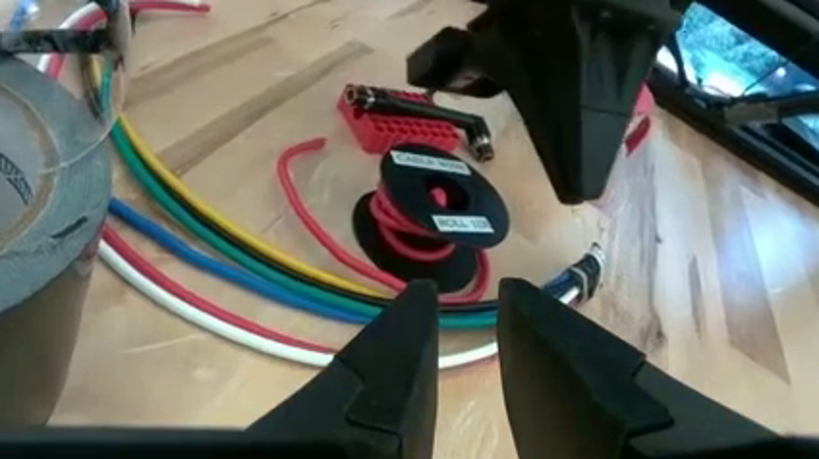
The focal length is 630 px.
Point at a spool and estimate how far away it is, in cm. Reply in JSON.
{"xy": [435, 189], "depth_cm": 29.1}
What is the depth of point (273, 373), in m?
0.22
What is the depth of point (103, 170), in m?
0.15
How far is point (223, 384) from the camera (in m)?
0.21
